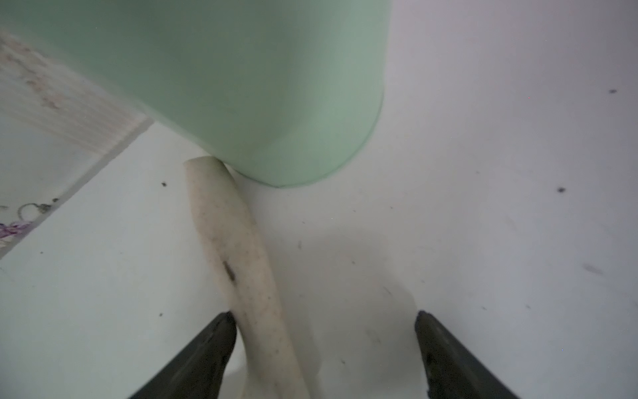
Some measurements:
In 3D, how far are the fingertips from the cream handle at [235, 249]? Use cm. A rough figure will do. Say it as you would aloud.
five centimetres

